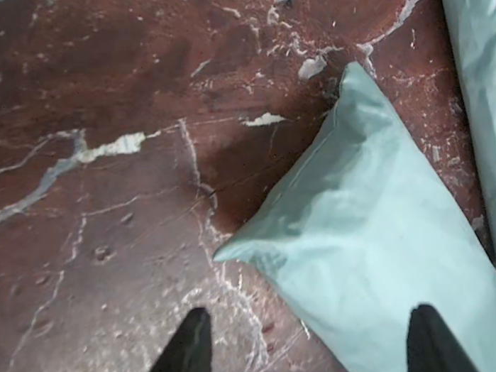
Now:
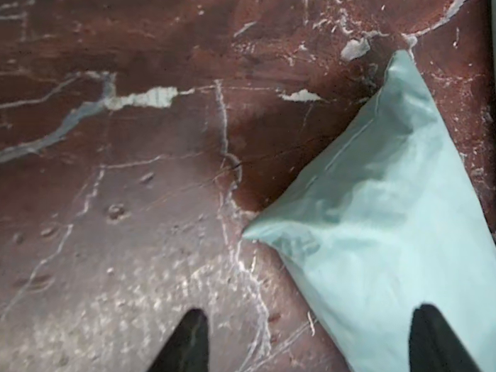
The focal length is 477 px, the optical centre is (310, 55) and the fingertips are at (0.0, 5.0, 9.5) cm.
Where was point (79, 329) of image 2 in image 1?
[83, 363]
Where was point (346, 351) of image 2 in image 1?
[335, 350]
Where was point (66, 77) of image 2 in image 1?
[39, 141]
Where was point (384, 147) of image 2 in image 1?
[340, 157]
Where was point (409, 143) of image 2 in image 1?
[363, 150]
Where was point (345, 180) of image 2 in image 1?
[306, 194]
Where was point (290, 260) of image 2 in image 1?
[266, 274]
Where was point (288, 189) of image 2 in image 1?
[260, 208]
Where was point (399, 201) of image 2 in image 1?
[358, 205]
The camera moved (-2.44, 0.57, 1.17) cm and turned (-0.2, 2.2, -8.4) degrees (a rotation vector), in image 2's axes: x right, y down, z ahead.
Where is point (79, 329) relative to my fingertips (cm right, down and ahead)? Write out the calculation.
Same point in image 1: (83, 363)
Lens distortion: small
Without the rotation = (83, 363) rotated by (0.2, -2.2, 8.4) degrees = (17, 329)
Parallax in x = 17 - 79 = -62 px
Pixels from centre = 17 - 310 = -293 px
Depth = (focal length * move right - pixels from centre * move ahead) / parallax = (477 * (-2.44) - (-293) * 1.17) / (-62) = (-1163.88 - (-342.81)) / (-62) = -821.07 / (-62) = 13.2 cm
Right of the camera ≈ -6.4 cm
Down from the camera ≈ 7.1 cm
From the fingertips = (right, down, depth) - fingertips = (-6.4, 7.1, 13.2) - (0.0, 5.0, 9.5) = (-6.4, 2.1, 3.7) cm
Between the fingers? no
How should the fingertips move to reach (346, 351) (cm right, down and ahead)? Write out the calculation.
Same point in image 1: (335, 350)
Lens distortion: small
Without the rotation = (335, 350) rotated by (0.2, -2.2, 8.4) degrees = (274, 347)
Parallax in x = 274 - 346 = -72 px
Pixels from centre = 274 - 310 = -36 px
Depth = (focal length * move right - pixels from centre * move ahead) / parallax = (477 * (-2.44) - (-36) * 1.17) / (-72) = (-1163.88 - (-42.12)) / (-72) = -1121.76 / (-72) = 15.6 cm
Right of the camera ≈ 1.2 cm
Down from the camera ≈ 9.1 cm
From the fingertips = (right, down, depth) - fingertips = (1.2, 9.1, 15.6) - (0.0, 5.0, 9.5) = (1.2, 4.1, 6.1) cm
Between the fingers? no
